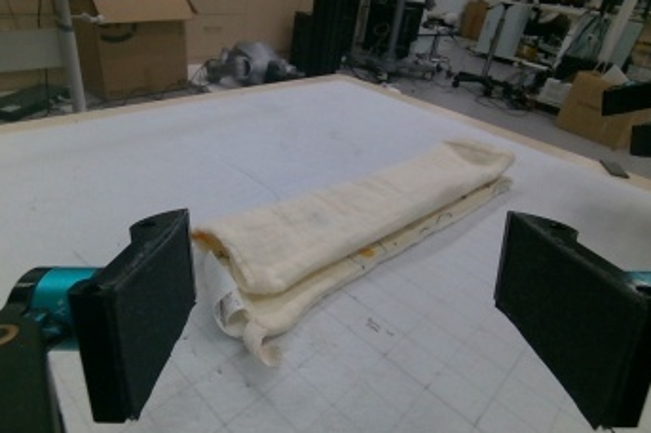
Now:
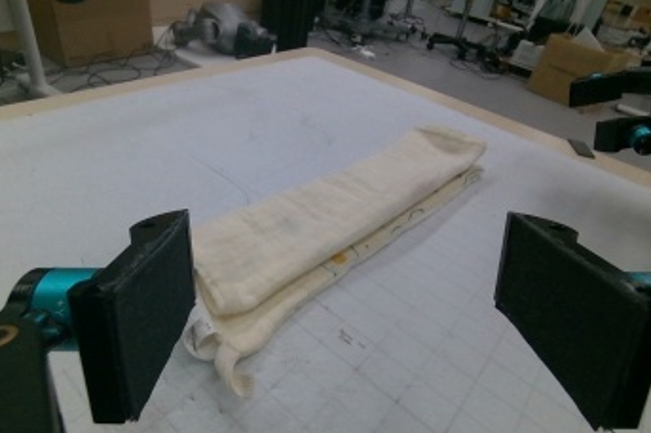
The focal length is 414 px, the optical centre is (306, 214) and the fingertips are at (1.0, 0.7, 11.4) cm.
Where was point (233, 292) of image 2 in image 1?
[263, 273]
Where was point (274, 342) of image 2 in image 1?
[301, 326]
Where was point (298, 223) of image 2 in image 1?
[327, 217]
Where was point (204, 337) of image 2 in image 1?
[233, 312]
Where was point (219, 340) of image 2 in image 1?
[247, 318]
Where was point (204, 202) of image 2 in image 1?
[235, 199]
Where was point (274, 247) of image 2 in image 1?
[303, 238]
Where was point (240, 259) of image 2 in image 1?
[269, 245]
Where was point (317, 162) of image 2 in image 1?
[346, 169]
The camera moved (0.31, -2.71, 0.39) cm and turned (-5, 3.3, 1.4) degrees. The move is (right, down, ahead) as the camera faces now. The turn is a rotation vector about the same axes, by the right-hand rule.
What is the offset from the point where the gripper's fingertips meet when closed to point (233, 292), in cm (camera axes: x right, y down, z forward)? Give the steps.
In image 1: (263, 273)
Lens distortion: small
Corrected for the turn = (263, 273) rotated by (5, -3.3, -1.4) degrees = (240, 238)
Shift in y = 238 - 292 = -54 px
Pixels from centre = 238 - 214 = 24 px
Depth = (focal length * move down - pixels from centre * move ahead) / shift = (414 * (-2.71) - 24 * 0.39) / (-54) = (-1121.94 - 9.36) / (-54) = -1131.3 / (-54) = 20.9 cm
Right of the camera = (x - centre x) * depth / focal length = (233 - 306) * 20.9 / 414 = -3.7 cm
Down from the camera = (y - centre y) * depth / focal length = (292 - 214) * 20.9 / 414 = 3.9 cm
From the fingertips = (right, down, depth) - fingertips = (-3.7, 3.9, 20.9) - (1.0, 0.7, 11.4) = (-4.7, 3.2, 9.5) cm
Between the fingers? no
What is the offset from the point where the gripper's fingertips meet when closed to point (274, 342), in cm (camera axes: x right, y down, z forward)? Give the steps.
In image 1: (301, 326)
Lens distortion: small
Corrected for the turn = (301, 326) rotated by (5, -3.3, -1.4) degrees = (280, 289)
Shift in y = 289 - 342 = -53 px
Pixels from centre = 289 - 214 = 75 px
Depth = (focal length * move down - pixels from centre * move ahead) / shift = (414 * (-2.71) - 75 * 0.39) / (-53) = (-1121.94 - 29.25) / (-53) = -1151.19 / (-53) = 21.7 cm
Right of the camera = (x - centre x) * depth / focal length = (274 - 306) * 21.7 / 414 = -1.7 cm
Down from the camera = (y - centre y) * depth / focal length = (342 - 214) * 21.7 / 414 = 6.7 cm
From the fingertips = (right, down, depth) - fingertips = (-1.7, 6.7, 21.7) - (1.0, 0.7, 11.4) = (-2.7, 6.0, 10.3) cm
Between the fingers? no
